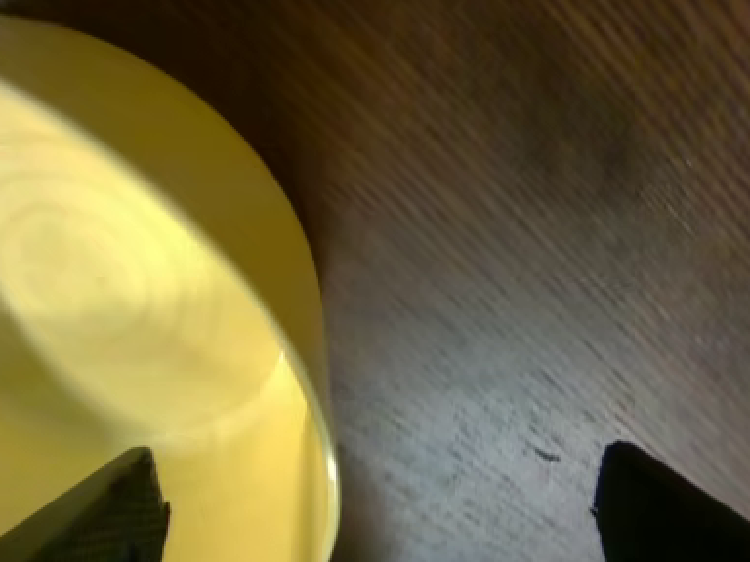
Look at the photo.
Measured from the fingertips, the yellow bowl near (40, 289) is 8.1 centimeters away.
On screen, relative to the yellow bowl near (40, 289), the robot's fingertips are lower.
